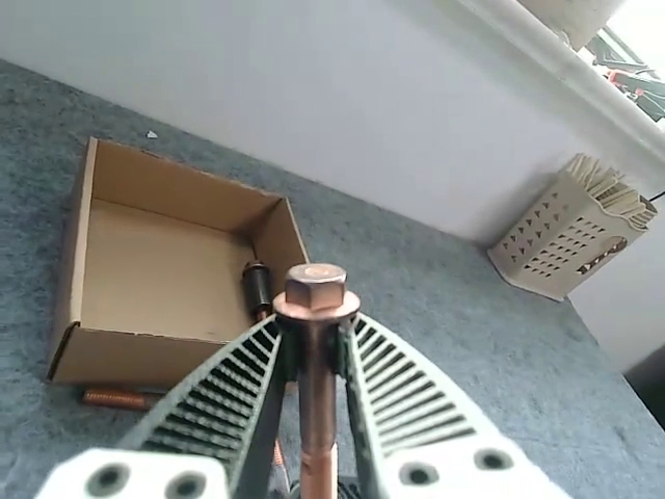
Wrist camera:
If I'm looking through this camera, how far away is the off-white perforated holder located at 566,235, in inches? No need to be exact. Estimated at 24 in.
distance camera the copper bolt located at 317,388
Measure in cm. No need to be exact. 11 cm or so.
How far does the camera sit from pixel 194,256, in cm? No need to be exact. I'd say 36 cm.
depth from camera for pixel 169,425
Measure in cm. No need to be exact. Roughly 8 cm.
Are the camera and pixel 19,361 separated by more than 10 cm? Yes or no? yes
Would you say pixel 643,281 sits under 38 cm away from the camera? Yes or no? no
